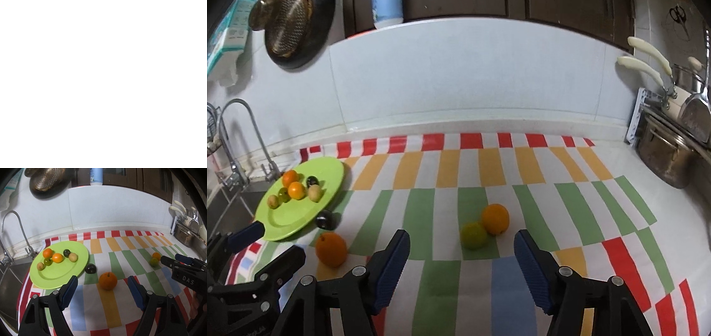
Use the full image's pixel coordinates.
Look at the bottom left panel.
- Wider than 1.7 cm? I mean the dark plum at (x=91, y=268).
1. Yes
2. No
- 1. Yes
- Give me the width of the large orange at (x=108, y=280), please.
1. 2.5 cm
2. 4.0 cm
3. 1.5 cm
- 2. 4.0 cm
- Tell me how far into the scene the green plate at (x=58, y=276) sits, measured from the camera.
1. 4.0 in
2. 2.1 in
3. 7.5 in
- 3. 7.5 in
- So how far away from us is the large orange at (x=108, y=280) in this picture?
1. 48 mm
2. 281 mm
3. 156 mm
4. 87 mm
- 3. 156 mm
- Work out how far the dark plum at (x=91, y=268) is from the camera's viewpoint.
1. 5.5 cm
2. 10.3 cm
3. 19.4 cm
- 3. 19.4 cm
